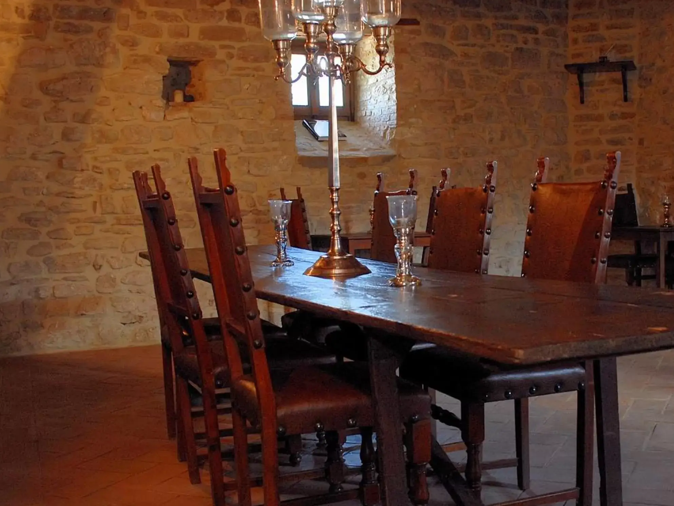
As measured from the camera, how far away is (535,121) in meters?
7.44

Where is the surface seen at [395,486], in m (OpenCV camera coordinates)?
(0.13, 0.53, 1.92)

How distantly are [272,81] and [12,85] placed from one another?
1789mm

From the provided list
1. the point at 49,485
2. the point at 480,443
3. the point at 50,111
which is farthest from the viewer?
the point at 50,111

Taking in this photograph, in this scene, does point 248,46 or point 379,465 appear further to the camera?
point 248,46

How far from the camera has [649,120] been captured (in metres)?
7.20

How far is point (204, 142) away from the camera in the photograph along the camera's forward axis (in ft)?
20.3

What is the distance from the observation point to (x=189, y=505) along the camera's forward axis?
2.79 m

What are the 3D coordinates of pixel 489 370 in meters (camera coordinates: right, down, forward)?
(0.41, 0.31, 2.27)

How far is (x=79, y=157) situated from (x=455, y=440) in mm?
3552

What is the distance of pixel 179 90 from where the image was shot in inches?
245

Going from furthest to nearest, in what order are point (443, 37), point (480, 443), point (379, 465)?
point (443, 37) → point (480, 443) → point (379, 465)

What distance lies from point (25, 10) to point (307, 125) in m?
2.24

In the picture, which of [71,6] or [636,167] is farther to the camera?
[636,167]

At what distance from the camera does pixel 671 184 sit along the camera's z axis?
23.1 feet

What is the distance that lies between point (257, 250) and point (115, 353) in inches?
76.3

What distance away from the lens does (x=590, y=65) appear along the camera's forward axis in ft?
24.0

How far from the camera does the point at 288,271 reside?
3064 millimetres

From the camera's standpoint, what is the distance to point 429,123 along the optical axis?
6997mm

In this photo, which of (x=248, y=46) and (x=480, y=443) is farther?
(x=248, y=46)

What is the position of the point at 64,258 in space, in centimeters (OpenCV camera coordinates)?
(-183, 4, 584)

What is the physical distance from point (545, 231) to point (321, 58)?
3.33m

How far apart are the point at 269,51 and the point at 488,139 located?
2.04m
